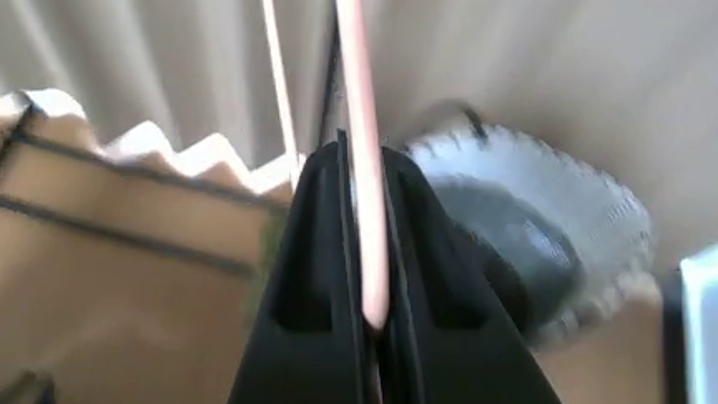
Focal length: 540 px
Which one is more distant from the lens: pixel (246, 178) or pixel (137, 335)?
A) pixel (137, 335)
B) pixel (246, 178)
B
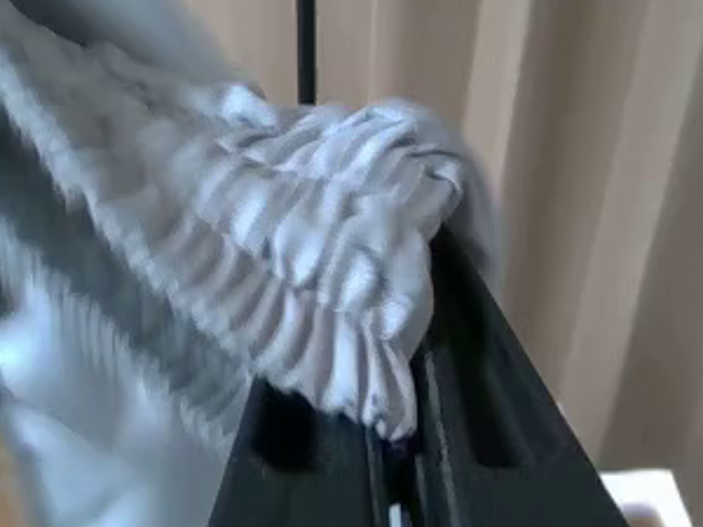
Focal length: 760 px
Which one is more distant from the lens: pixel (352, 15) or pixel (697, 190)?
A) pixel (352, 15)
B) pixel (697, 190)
A
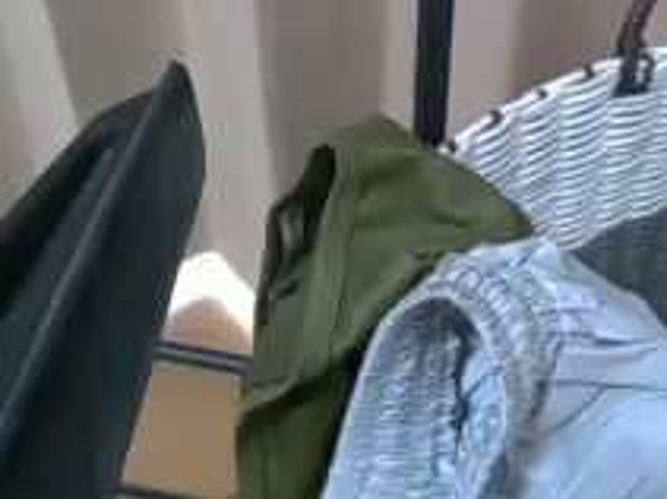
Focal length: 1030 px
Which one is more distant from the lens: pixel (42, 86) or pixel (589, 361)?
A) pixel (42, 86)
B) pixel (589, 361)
A
